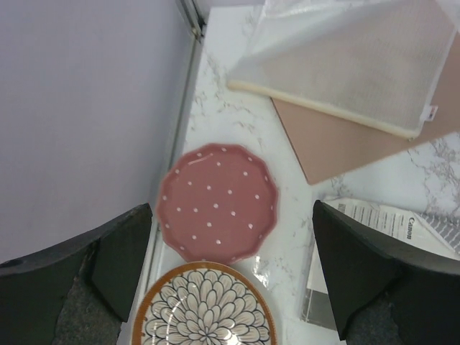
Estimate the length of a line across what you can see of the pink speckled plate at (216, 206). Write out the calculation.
Real size ≈ 19.1 cm
Edges: (158, 199), (276, 207)
Size in pixels = √((276 - 158)² + (207 - 199)²) = 118 px
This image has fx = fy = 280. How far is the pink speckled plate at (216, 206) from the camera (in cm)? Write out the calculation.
Distance from the camera = focal length · real size / size in pixels = 280 · 19.1 / 118 = 45.3 cm
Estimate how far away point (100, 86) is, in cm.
36.2
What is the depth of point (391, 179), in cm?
42.2
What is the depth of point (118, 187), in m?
0.42
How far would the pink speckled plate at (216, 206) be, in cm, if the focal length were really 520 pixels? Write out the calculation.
Distance from the camera = focal length · real size / size in pixels = 520 · 19.1 / 118 = 84.2 cm
